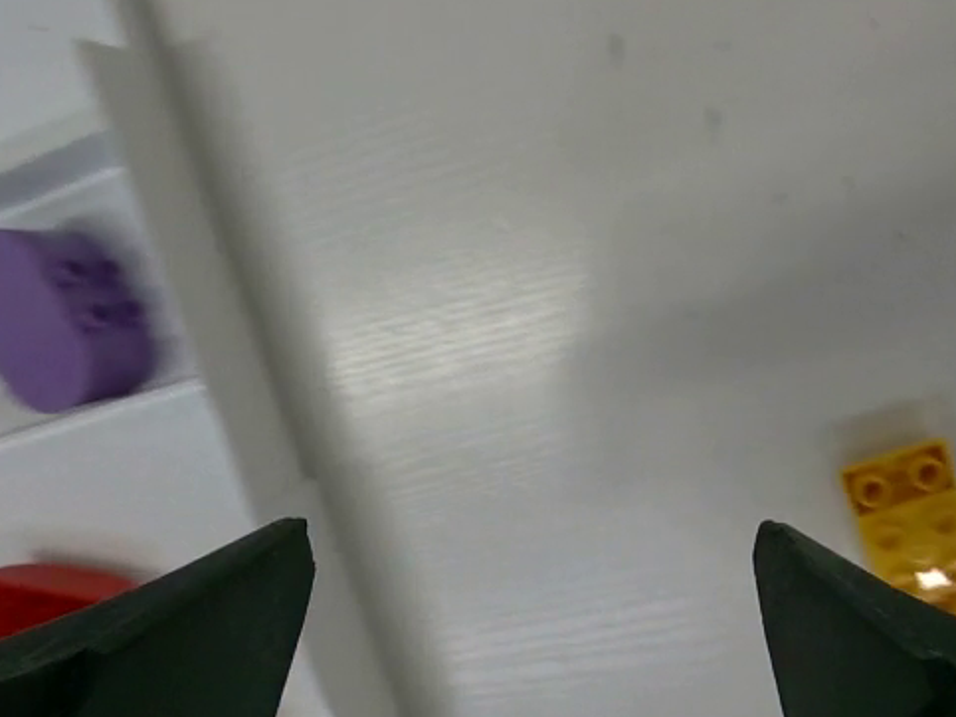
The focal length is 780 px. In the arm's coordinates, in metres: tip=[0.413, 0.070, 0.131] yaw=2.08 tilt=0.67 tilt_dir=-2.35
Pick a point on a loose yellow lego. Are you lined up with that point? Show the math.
Loose yellow lego: pixel (921, 525)
Where the gripper would land if lowered straight down: (618, 420)
Gap right in the picture ≈ 0.094 m
Gap up in the picture ≈ -0.025 m
Picture right, in the arm's axes = (cos(yaw), sin(yaw)) = (cos(2.08), sin(2.08)) = (-0.487, 0.873)
Picture up, in the arm's axes = (-sin(yaw), cos(yaw)) = (-0.873, -0.487)
Move = gap right · picture right + gap up · picture up = 0.094 · (-0.487, 0.873) + (-0.025) · (-0.873, -0.487) = (-0.024, 0.094) m
Goal = tip + move = (0.413, 0.070) + (-0.024, 0.094) = (0.389, 0.164) m
Distance to move = √((-0.024)² + 0.094²) = 0.097 m
Lined up (within 0.02 m)? 0.097 ≥ 0.02, so no
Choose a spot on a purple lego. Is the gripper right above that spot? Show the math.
Purple lego: pixel (54, 319)
Where the gripper would land if lowered straight down: (618, 420)
Gap right in the picture ≈ -0.179 m
Gap up in the picture ≈ 0.032 m
Picture right, in the arm's axes = (cos(yaw), sin(yaw)) = (cos(2.08), sin(2.08)) = (-0.487, 0.873)
Picture up, in the arm's axes = (-sin(yaw), cos(yaw)) = (-0.873, -0.487)
Move = gap right · picture right + gap up · picture up = -0.179 · (-0.487, 0.873) + 0.032 · (-0.873, -0.487) = (0.059, -0.172) m
Goal = tip + move = (0.413, 0.070) + (0.059, -0.172) = (0.472, -0.102) m
Distance to move = √(0.059² + (-0.172)²) = 0.182 m
Lined up (within 0.02 m)? 0.182 ≥ 0.02, so no
